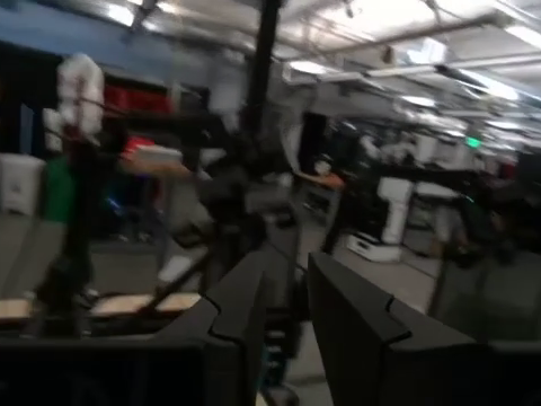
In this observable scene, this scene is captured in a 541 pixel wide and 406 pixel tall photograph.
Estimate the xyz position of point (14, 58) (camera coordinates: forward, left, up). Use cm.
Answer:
(381.4, 277.6, 156.7)

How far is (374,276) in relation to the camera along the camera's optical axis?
4.11 m

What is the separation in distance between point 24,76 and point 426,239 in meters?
5.58

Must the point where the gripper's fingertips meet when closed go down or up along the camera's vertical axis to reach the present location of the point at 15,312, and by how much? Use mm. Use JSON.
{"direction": "down", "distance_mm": 220}

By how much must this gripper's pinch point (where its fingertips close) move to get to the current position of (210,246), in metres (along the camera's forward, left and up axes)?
(0.419, 0.094, -0.043)

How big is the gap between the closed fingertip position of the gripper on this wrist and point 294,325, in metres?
0.94

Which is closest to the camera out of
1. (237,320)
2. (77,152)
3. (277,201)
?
(237,320)

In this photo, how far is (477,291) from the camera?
1489mm

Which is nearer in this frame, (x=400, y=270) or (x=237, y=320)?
(x=237, y=320)

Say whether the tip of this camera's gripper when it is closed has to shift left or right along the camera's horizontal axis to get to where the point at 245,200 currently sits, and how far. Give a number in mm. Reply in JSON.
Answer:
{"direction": "left", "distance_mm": 41}

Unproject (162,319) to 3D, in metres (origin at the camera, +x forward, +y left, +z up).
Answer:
(0.862, 0.259, -0.280)

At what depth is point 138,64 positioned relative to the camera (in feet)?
15.99

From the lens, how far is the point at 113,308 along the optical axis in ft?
2.90

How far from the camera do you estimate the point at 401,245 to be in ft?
15.76

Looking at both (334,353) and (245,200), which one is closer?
(334,353)

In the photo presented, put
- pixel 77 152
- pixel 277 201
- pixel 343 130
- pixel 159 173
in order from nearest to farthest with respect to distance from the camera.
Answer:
1. pixel 277 201
2. pixel 77 152
3. pixel 159 173
4. pixel 343 130

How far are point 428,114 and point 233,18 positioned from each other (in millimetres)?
3127

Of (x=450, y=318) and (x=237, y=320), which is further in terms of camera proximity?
(x=450, y=318)

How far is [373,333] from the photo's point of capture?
0.201 feet

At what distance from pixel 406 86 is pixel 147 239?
432.4 cm

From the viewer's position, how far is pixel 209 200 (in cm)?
49.9

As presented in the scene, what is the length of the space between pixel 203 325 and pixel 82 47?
5469mm

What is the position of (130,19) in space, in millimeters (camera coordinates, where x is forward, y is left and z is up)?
(4563, 1787, 2330)

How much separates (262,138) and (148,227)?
3031mm

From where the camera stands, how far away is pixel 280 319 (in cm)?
98.0

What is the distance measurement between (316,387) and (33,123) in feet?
12.96

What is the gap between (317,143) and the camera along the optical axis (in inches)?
219.22
